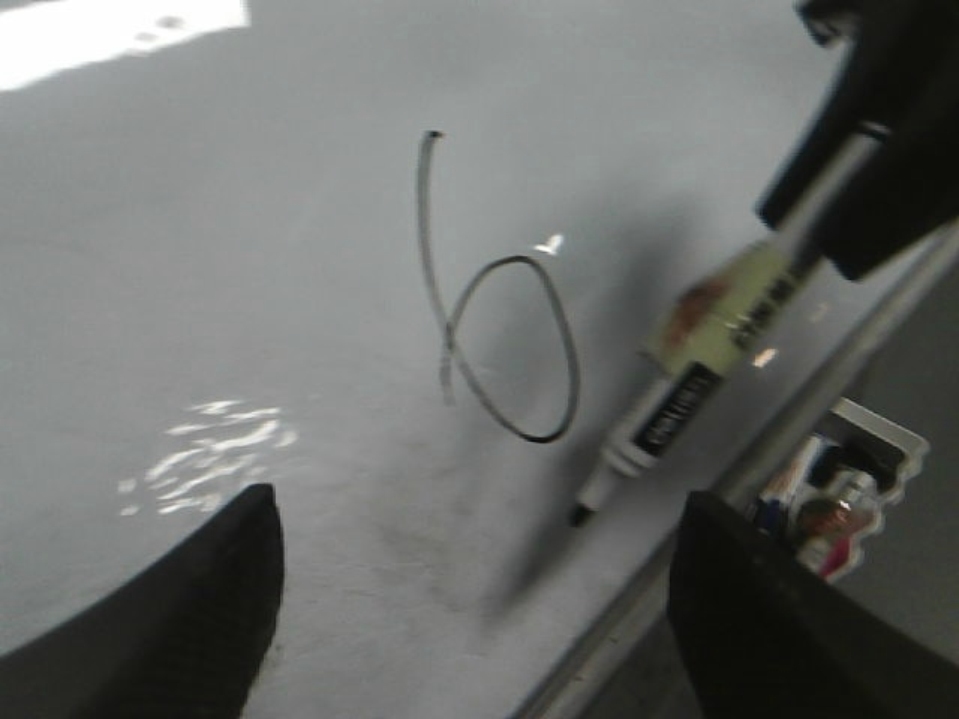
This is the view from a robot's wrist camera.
Could you tell me how far to the left or right the marker at (675, 412) is from the fingers? Answer: 5.4 centimeters right, more or less.
How much more forward travel do the fingers need to be level with the marker at (675, 412)? Answer: The marker at (675, 412) is 8.2 centimeters ahead.
